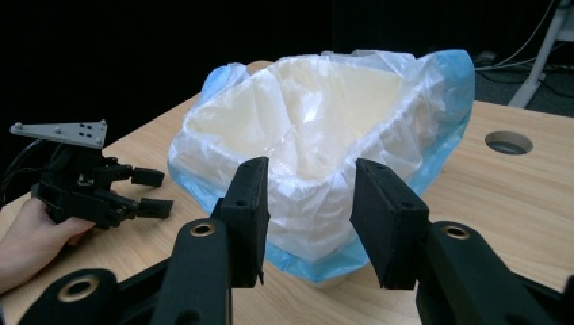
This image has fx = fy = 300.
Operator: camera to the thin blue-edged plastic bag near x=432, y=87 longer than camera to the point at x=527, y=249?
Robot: No
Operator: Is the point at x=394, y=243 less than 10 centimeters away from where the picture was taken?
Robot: Yes
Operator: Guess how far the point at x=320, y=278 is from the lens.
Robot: 18.6 centimeters
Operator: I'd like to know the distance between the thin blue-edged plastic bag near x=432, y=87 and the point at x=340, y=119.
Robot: 10.8 centimeters
